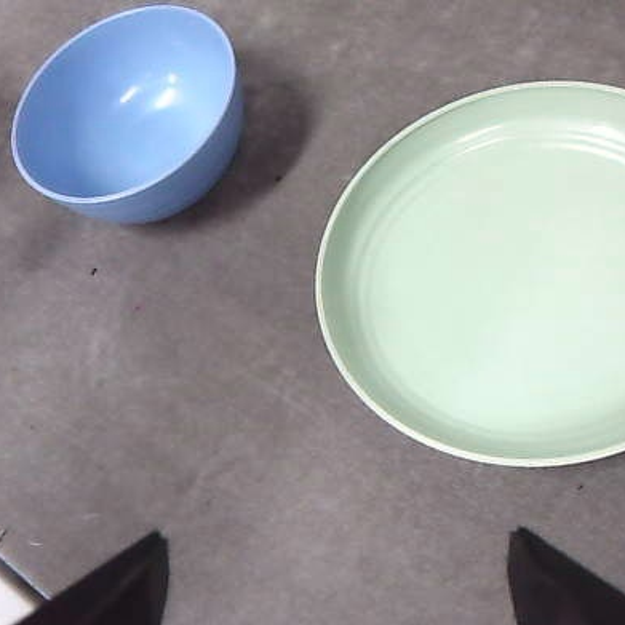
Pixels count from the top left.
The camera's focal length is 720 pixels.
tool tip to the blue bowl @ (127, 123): 40.6 centimeters
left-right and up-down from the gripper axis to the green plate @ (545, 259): right: 10.1 centimeters, then up: 0.0 centimeters
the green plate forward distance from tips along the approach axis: 24.4 centimeters
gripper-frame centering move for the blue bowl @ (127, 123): left: 13.2 centimeters, then up: 5.9 centimeters
